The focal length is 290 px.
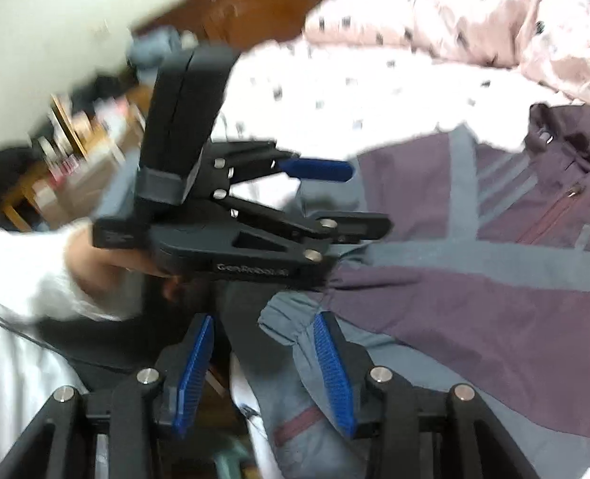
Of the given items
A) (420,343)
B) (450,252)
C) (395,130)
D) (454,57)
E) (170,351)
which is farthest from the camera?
(454,57)

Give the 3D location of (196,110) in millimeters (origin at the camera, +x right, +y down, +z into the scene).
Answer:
(-38, -51, 102)

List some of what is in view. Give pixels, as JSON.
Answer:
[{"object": "gathered grey cuff", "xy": [289, 319]}]

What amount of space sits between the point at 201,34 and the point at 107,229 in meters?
1.456

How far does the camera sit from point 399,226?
8.16 inches

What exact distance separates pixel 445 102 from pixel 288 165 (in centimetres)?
31.7

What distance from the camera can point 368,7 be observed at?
59.7 cm

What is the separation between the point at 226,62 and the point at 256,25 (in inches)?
56.35

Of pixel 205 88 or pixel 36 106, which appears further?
pixel 36 106

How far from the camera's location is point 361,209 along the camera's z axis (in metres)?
0.234

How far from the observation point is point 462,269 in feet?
0.544

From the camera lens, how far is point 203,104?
10.1cm

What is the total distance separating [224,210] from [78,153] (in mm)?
590

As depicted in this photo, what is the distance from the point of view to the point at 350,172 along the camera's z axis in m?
0.222

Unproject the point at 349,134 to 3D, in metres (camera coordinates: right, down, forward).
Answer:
(0.075, -0.138, 0.365)

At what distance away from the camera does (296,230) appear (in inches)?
5.69

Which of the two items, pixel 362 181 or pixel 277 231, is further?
pixel 362 181

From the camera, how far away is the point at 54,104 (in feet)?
1.383
